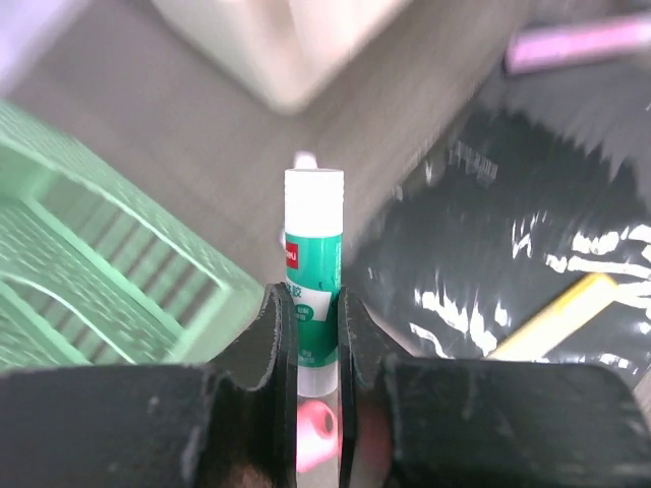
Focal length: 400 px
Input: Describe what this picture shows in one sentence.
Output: A dark two-fingered gripper is around a green and white glue stick above a grey surface, with a light green basket on the left and a shiny black sheet or bag on the right.
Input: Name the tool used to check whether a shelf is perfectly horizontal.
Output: A spirit level
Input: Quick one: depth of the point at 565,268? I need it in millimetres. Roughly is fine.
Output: Around 322 millimetres
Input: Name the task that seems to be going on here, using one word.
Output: Grasping
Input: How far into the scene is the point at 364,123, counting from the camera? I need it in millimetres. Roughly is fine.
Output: Around 370 millimetres
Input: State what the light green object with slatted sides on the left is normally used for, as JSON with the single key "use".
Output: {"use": "holding or storing items"}
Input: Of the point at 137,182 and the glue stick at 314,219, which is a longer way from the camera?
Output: The point at 137,182
